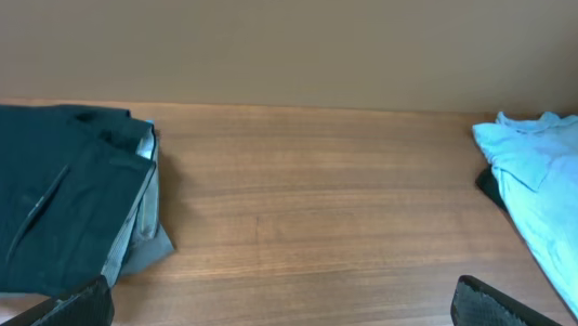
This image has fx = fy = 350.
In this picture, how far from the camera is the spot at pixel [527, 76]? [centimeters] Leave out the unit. 79.8
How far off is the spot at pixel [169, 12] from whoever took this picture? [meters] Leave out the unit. 0.563
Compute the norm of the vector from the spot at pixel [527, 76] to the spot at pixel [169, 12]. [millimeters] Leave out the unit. 771
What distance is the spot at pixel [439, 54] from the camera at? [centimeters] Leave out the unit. 71.3
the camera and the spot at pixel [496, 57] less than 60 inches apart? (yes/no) Yes
